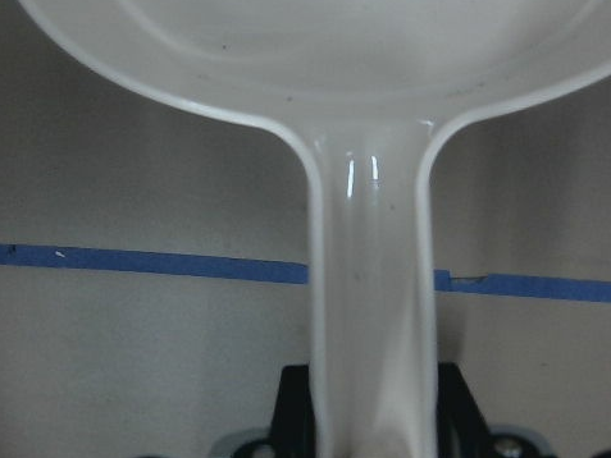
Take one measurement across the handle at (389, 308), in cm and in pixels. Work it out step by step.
Actual size ~ 3.4 cm
Endpoints: (312, 310), (433, 307)
Size in the image = sqrt((433 - 312)**2 + (310 - 307)**2) = 121 px
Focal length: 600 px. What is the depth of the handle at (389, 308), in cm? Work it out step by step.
Distance = focal length * actual size / size in the image = 600 * 3.4 / 121 = 16.9 cm
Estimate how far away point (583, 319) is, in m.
0.258
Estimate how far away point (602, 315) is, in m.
0.257
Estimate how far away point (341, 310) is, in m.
0.165
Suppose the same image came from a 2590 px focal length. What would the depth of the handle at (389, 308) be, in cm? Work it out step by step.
Distance = focal length * actual size / size in the image = 2590 * 3.4 / 121 = 72.8 cm
